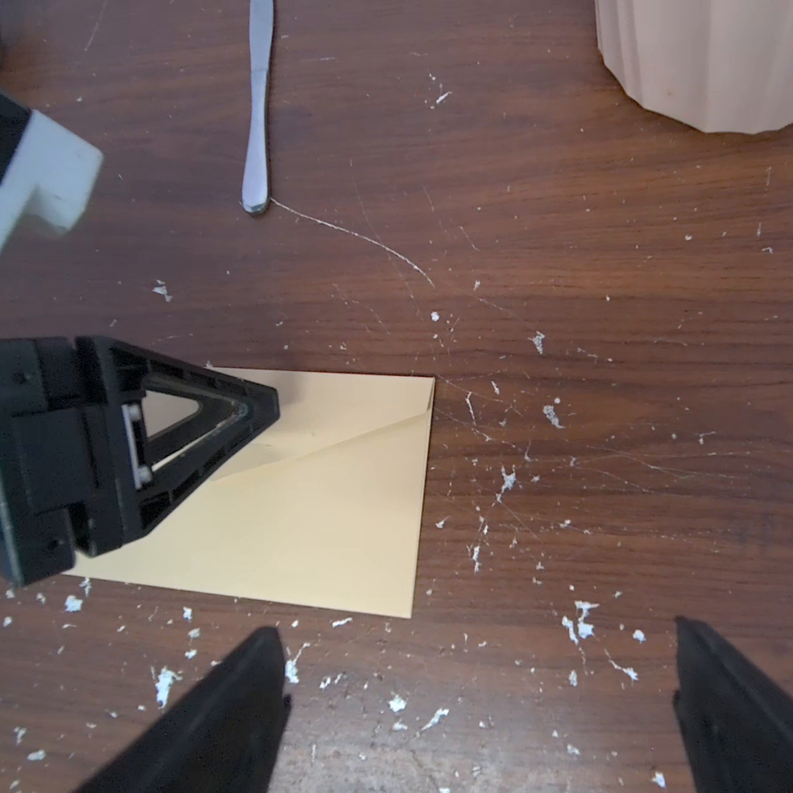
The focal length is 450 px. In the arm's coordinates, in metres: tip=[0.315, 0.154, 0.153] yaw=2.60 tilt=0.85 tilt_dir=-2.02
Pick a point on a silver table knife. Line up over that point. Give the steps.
Silver table knife: at (259, 137)
Spot straight below the gripper: (483, 617)
Gap right in the picture ≈ -0.160 m
Gap up in the picture ≈ 0.298 m
Picture right, in the arm's axes = (cos(yaw), sin(yaw)) = (cos(2.60), sin(2.60)) = (-0.857, 0.516)
Picture up, in the arm's axes = (-sin(yaw), cos(yaw)) = (-0.516, -0.857)
Move = gap right · picture right + gap up · picture up = -0.160 · (-0.857, 0.516) + 0.298 · (-0.516, -0.857) = (-0.017, -0.338) m
New position = tip + move = (0.315, 0.154) + (-0.017, -0.338) = (0.298, -0.184) m
Length of the move = √((-0.017)² + (-0.338)²) = 0.338 m
Lined up to begin with (within 0.02 m)? 0.338 ≥ 0.02, so no
